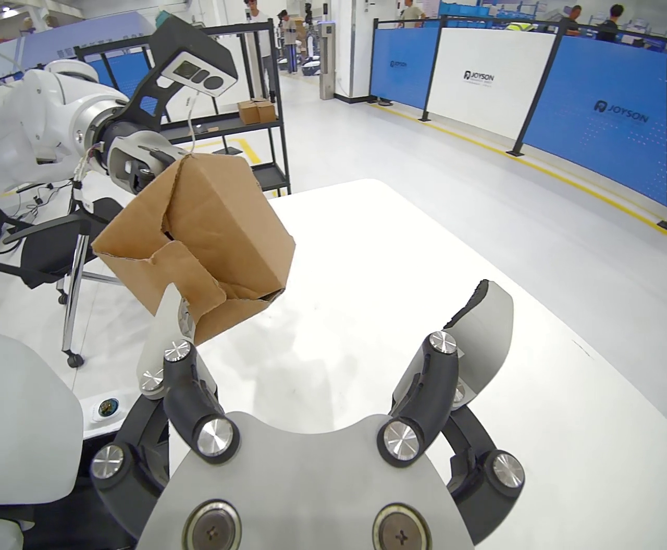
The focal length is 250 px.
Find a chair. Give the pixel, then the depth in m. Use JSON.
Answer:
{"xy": [56, 239], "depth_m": 0.961}

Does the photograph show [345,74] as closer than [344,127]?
No

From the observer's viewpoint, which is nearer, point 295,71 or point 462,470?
point 462,470

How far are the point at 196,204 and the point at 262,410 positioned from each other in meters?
0.286

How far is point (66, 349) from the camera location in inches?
42.61

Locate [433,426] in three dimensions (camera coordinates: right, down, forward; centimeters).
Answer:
(3.1, 3.9, 6.1)

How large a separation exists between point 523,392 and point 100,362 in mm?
1437

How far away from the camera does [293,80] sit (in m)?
4.805

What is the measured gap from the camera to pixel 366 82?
12.472 ft

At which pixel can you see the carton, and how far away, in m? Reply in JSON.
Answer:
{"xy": [208, 245], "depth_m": 0.146}

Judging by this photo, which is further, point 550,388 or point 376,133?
point 376,133

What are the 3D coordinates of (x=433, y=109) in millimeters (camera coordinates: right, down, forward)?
(1561, -2081, 2991)

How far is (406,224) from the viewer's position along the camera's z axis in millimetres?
573

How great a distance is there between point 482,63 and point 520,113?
0.674 m

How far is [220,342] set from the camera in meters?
0.398

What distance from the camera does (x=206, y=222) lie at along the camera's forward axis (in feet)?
0.459

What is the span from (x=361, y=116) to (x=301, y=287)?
3.827 m

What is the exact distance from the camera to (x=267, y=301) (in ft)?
0.529

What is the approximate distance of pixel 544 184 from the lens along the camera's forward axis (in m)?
1.872
